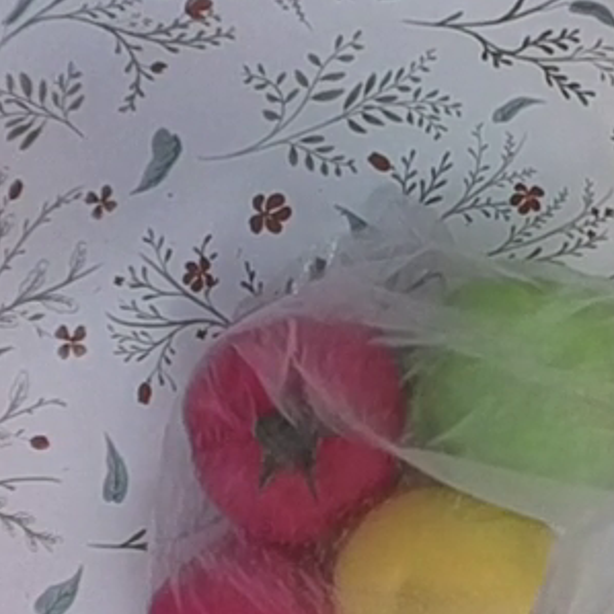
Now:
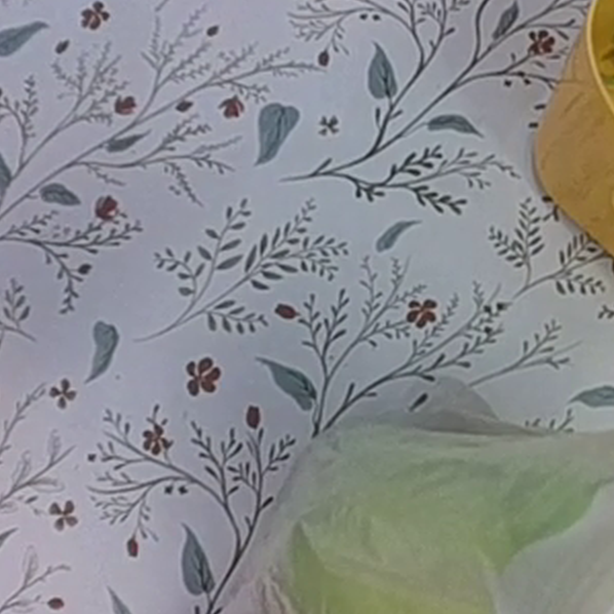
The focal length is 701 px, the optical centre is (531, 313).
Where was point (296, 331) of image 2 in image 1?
[387, 186]
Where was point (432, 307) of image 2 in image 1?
[538, 194]
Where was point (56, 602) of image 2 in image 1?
[40, 441]
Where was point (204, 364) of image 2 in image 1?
[274, 200]
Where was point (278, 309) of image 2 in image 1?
[371, 157]
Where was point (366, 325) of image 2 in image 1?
[465, 197]
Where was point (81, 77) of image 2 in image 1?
out of view
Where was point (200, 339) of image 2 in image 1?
[275, 172]
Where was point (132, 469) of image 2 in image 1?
[164, 302]
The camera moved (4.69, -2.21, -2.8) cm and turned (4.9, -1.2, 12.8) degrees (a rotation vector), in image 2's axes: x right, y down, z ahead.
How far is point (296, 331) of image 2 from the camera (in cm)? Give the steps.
Same point in image 1: (387, 186)
Lens distortion: too large to triangulate
Depth ≈ 30.2 cm
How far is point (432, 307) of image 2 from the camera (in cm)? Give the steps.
Same point in image 1: (538, 194)
Lens distortion: small
Corrected for the turn = (538, 194) rotated by (-4.9, 1.2, -12.8) degrees = (533, 254)
Shift in x = 533 - 432 = 101 px
Pixels from centre = 533 - 531 = 2 px
Depth = (focal length * move right - pixels from centre * move ahead) / shift = (701 * 4.69 - 2 * (-2.8)) / 101 = (3287.69 - (-5.6)) / 101 = 3293.29 / 101 = 32.6 cm
